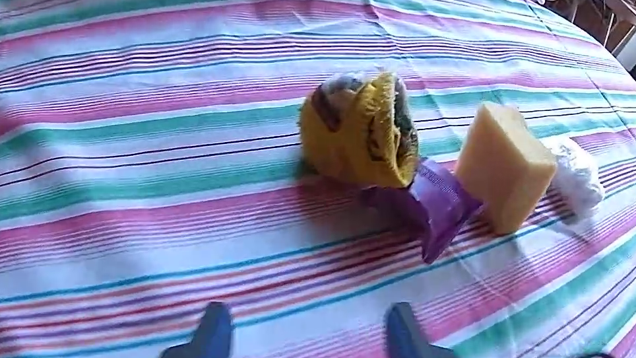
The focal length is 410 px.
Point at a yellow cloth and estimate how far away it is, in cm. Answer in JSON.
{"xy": [358, 134], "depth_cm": 20.5}
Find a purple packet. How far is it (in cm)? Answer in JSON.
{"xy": [435, 205], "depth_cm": 20.9}
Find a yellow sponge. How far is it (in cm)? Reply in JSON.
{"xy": [505, 167], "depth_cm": 21.8}
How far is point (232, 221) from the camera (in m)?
0.21
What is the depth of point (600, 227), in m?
0.28
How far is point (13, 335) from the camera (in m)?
0.14
